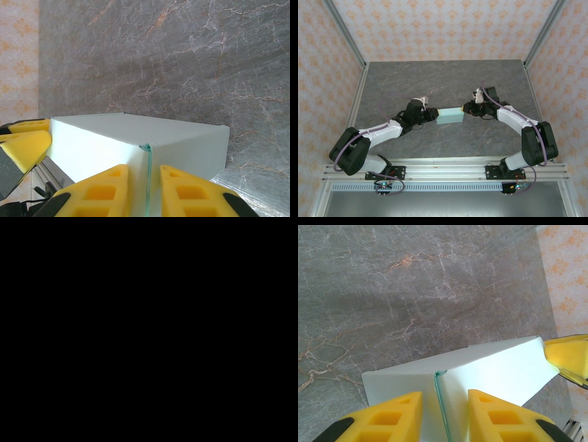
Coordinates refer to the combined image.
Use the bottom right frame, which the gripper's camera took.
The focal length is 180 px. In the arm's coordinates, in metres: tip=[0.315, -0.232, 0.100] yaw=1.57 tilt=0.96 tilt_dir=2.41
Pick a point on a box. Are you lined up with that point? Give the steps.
Box: at (497, 369)
Spot straight below the gripper: (443, 399)
Error right in the picture ≈ 0.042 m
Error up in the picture ≈ 0.015 m
Picture right, in the arm's axes = (cos(yaw), sin(yaw)) = (cos(1.57), sin(1.57)) = (0.001, 1.000)
Picture up, in the arm's axes = (-sin(yaw), cos(yaw)) = (-1.000, 0.001)
Move = error right × picture right + error up × picture up = 0.042 × (0.001, 1.000) + 0.015 × (-1.000, 0.001) = (-0.015, 0.042) m
Target = tip + move = (0.315, -0.232) + (-0.015, 0.042) = (0.300, -0.190) m
Length of the move = √((-0.015)² + 0.042²) = 0.045 m
Lined up (within 0.02 m)? 0.045 ≥ 0.02, so no
